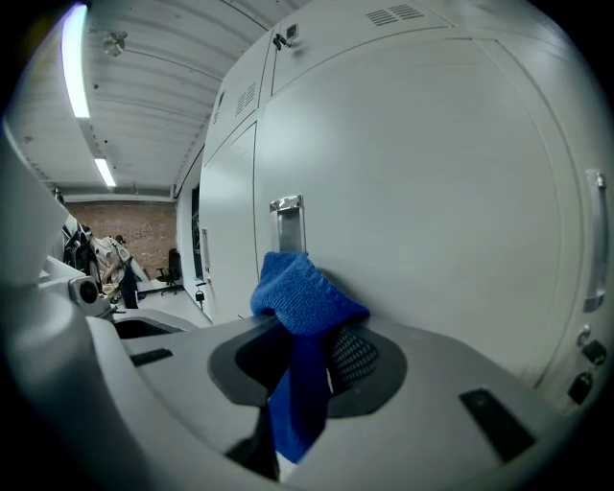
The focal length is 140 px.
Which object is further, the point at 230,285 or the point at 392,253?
the point at 230,285

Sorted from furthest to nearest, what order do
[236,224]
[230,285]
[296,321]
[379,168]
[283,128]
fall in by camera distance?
[230,285] > [236,224] > [283,128] > [379,168] > [296,321]

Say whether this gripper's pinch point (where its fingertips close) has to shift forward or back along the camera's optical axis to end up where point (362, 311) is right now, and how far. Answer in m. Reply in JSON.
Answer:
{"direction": "back", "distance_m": 0.027}

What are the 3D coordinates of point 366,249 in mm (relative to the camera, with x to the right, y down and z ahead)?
(44, 6, 104)

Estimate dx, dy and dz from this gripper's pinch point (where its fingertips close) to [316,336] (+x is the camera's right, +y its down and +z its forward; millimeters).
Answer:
(12, 1, -33)

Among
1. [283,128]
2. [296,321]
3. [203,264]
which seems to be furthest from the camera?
[203,264]

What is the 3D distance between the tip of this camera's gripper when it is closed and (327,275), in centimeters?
3.8

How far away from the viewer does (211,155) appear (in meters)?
0.30

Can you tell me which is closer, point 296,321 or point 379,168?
point 296,321

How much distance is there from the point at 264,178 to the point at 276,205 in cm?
4.5

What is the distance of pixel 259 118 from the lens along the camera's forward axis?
0.18m

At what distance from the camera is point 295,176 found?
14.0 centimetres

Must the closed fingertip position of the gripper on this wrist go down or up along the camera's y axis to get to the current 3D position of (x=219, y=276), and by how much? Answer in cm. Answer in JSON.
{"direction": "down", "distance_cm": 2.2}

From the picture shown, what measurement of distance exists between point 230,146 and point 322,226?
25.7 cm

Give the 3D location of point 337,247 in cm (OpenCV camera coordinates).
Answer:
(2.4, 0.5, 11.8)

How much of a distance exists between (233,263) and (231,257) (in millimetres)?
11

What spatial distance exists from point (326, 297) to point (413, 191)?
3.51 inches

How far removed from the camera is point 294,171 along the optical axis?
0.462ft

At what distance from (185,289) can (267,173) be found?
495.2 cm

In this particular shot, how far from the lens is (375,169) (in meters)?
0.10

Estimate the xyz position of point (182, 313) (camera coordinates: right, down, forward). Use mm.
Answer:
(-2626, 1511, 2304)

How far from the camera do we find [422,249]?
8.1 cm

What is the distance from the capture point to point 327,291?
0.08m

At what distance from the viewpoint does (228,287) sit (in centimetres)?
24.9

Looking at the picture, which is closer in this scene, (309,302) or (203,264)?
(309,302)

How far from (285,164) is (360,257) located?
0.12 m

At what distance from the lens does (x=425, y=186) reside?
0.252ft
